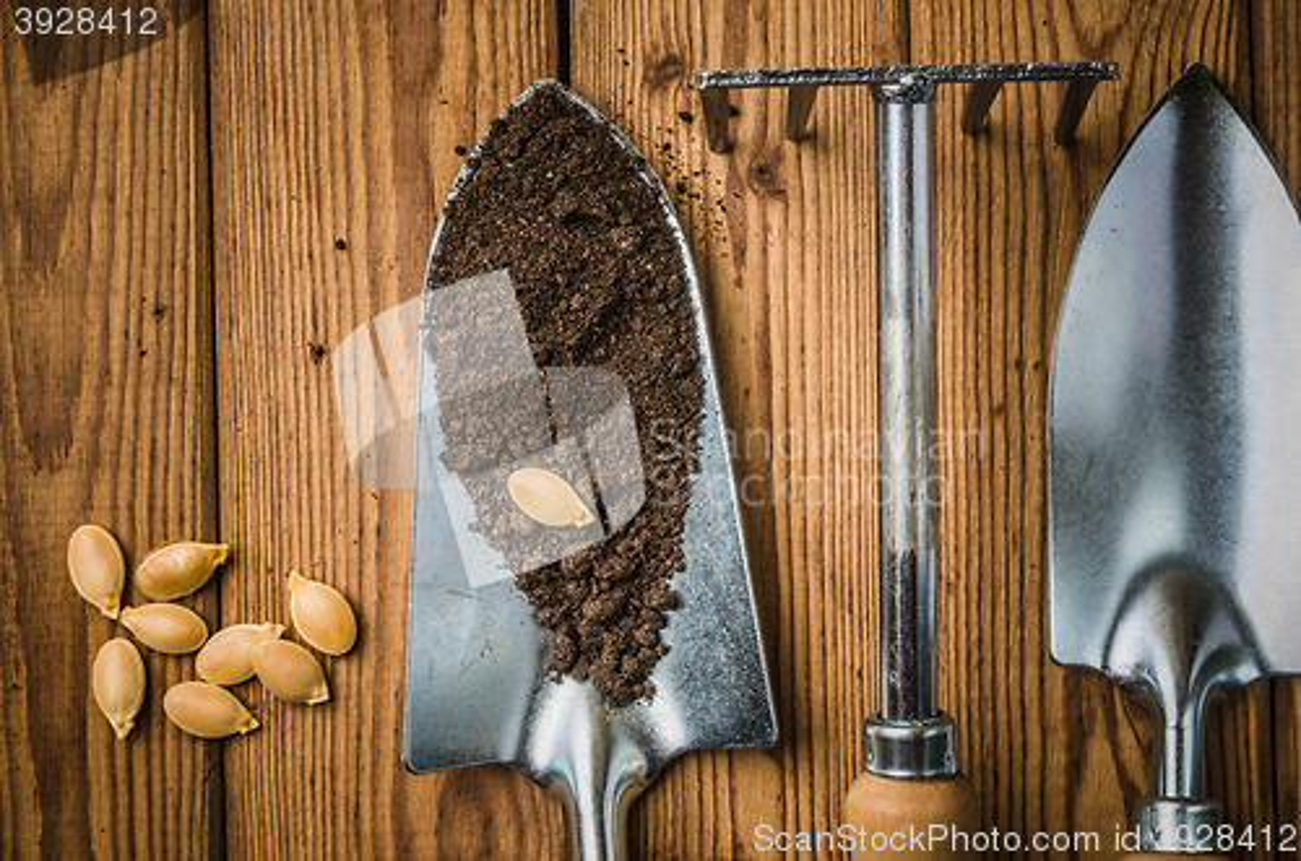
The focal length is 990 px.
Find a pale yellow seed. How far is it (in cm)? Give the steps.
Pixel: (118, 685)
Opposite edges: (118, 638), (123, 737)
Size in the image = sqrt((123 - 118)^2 + (737 - 638)^2) = 99 px
Physical size ≈ 2.3 cm
Depth = focal length * physical size / size in the image = 990 * 2.3 / 99 = 23.0 cm
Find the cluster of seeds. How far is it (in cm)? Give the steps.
Pixel: (193, 635)
Opposite edges: (76, 589), (323, 672)
Size in the image = sqrt((323 - 76)^2 + (672 - 589)^2) = 261 px
Physical size ≈ 6.1 cm
Depth = focal length * physical size / size in the image = 990 * 6.1 / 261 = 23.1 cm
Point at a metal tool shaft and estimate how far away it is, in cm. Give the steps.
Pixel: (904, 396)
Opposite edges: (904, 84), (909, 719)
Size in the image = sqrt((909 - 904)^2 + (719 - 84)^2) = 635 px
Physical size ≈ 12.6 cm
Depth = focal length * physical size / size in the image = 990 * 12.6 / 635 = 19.6 cm
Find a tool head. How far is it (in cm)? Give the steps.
Pixel: (493, 612)
Opposite edges: (487, 133), (591, 763)
Size in the image = sqrt((591 - 487)^2 + (763 - 133)^2) = 639 px
Physical size ≈ 14.1 cm
Depth = focal length * physical size / size in the image = 990 * 14.1 / 639 = 21.8 cm
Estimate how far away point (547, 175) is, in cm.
21.9
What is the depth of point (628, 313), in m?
0.219
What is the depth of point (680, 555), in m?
0.218
